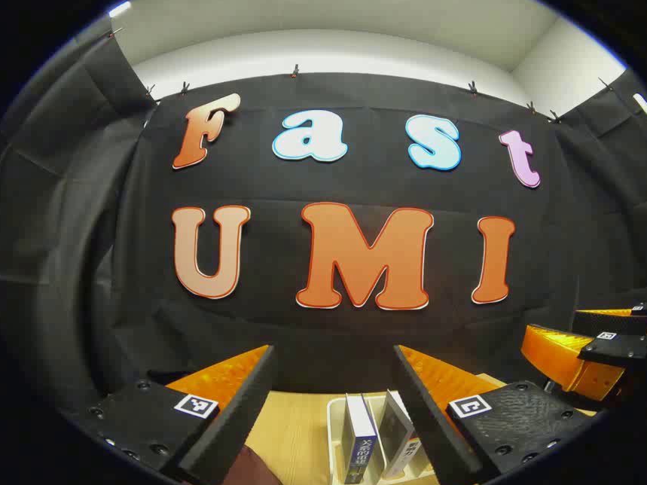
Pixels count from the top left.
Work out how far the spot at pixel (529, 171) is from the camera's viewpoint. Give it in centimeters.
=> 63.6 centimeters.
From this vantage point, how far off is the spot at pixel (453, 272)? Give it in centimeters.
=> 63.6 centimeters.
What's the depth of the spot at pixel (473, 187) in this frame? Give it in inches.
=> Maybe 25.8 inches.
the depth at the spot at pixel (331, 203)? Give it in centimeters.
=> The camera is 65.4 centimeters from the spot at pixel (331, 203).
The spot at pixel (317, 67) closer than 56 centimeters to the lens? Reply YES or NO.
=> NO
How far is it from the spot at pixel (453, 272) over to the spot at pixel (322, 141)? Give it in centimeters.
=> About 60.0 centimeters, straight-line.
